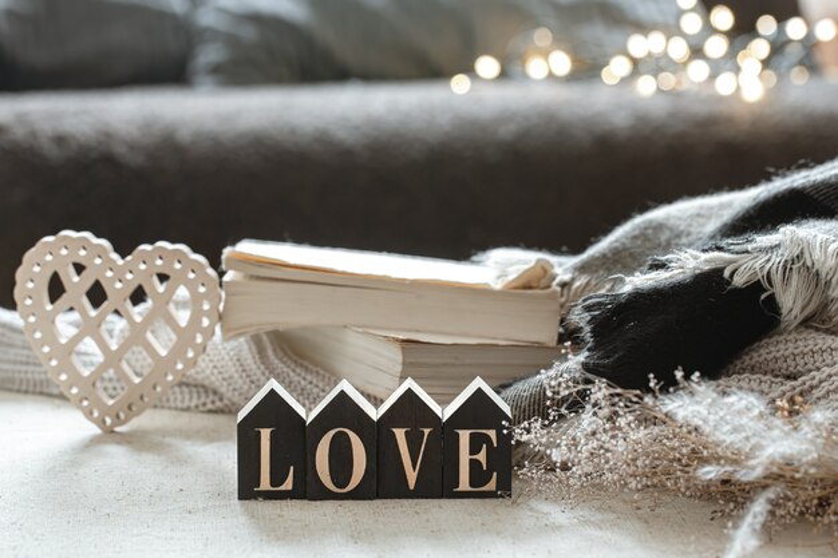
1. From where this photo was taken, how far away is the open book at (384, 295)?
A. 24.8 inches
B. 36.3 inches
B.
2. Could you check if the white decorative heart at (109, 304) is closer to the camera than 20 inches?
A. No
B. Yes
A.
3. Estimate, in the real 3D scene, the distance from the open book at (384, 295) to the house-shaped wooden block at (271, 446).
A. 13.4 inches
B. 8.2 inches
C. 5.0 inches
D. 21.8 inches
C.
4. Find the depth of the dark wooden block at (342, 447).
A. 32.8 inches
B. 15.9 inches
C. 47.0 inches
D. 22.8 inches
A.
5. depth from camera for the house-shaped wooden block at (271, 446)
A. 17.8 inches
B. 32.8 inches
B.
